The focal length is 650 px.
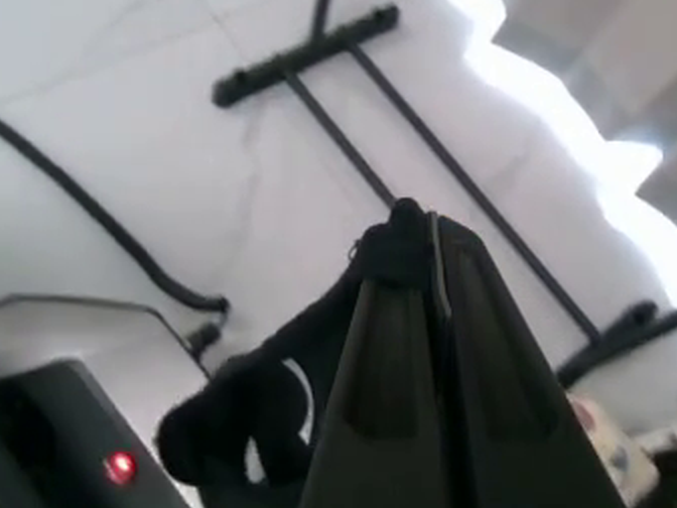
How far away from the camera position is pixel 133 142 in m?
1.06

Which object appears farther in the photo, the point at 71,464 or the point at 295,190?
the point at 295,190

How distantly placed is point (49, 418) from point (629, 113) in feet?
3.40

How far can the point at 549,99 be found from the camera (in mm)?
1228

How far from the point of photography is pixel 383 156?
1.14m

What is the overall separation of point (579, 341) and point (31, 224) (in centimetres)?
87.2

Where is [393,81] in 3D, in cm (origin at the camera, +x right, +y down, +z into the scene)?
(10.3, -31.9, 120.0)

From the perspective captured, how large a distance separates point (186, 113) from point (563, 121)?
689 mm

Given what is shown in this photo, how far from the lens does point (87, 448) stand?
2.130 feet

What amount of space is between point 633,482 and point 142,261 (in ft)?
2.38

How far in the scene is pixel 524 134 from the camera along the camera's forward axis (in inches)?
47.06

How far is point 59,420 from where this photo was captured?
25.92 inches

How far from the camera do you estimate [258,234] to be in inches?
40.91

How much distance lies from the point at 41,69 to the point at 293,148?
424 mm

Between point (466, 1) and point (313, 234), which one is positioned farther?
point (466, 1)

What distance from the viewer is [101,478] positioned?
2.101ft

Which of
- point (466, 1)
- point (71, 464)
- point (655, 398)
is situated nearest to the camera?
point (71, 464)

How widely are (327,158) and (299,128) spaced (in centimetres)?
7.4

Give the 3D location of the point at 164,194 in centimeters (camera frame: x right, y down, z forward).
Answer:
(-27.3, -9.3, 103.3)

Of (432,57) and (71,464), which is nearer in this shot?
(71,464)

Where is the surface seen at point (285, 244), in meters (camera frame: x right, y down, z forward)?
(-0.084, -0.015, 1.041)

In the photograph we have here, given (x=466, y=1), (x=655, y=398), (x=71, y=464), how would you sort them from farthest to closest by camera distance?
(x=466, y=1)
(x=655, y=398)
(x=71, y=464)

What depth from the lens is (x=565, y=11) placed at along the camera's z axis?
116.1 centimetres
